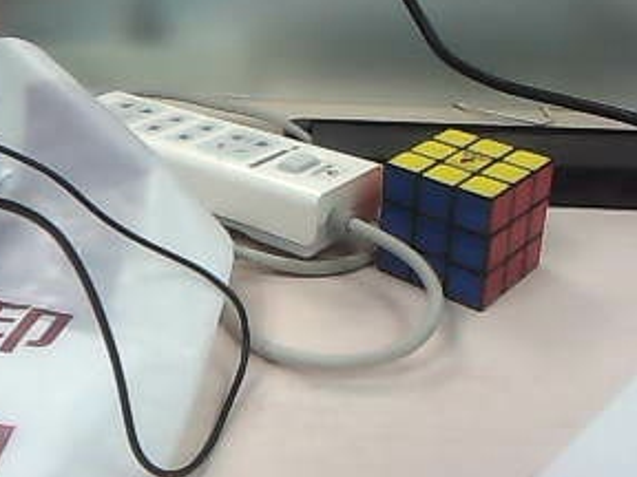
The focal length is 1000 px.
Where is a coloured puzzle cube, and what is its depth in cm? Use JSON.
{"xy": [463, 195], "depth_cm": 43.7}
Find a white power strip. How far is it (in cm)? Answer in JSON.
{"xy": [290, 195], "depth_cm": 46.5}
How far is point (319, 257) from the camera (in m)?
0.483
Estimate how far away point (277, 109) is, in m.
0.678
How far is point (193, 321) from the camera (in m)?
0.387
